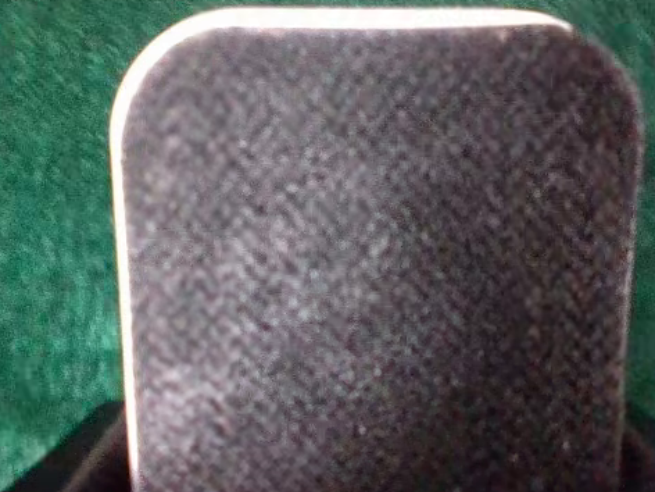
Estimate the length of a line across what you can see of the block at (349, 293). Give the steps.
True size ~ 5.3 cm
Opposite edges: (121, 293), (629, 293)
Size in the image = 629 - 121 = 508 px
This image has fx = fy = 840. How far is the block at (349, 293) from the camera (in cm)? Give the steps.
Distance = focal length * true size / size in the image = 840 * 5.3 / 508 = 8.8 cm
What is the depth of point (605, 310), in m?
0.089
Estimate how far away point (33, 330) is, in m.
0.235
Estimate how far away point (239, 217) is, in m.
0.085
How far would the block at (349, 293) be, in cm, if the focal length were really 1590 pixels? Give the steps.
Distance = focal length * true size / size in the image = 1590 * 5.3 / 508 = 16.6 cm
